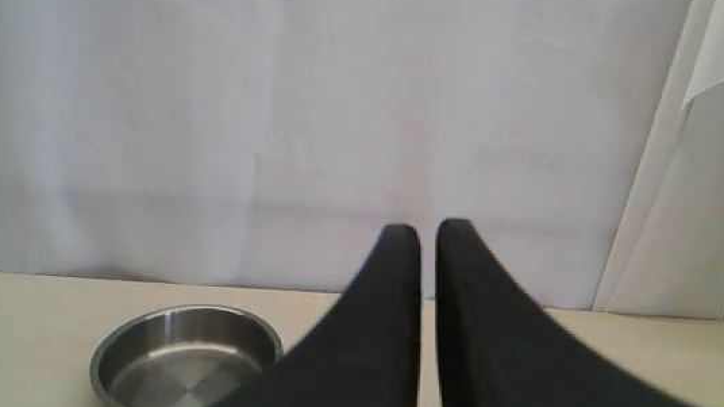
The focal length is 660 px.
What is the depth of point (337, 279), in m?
0.888
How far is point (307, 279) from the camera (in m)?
0.886
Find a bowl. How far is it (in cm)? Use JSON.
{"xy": [173, 361], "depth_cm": 71.7}
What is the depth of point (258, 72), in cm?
79.9
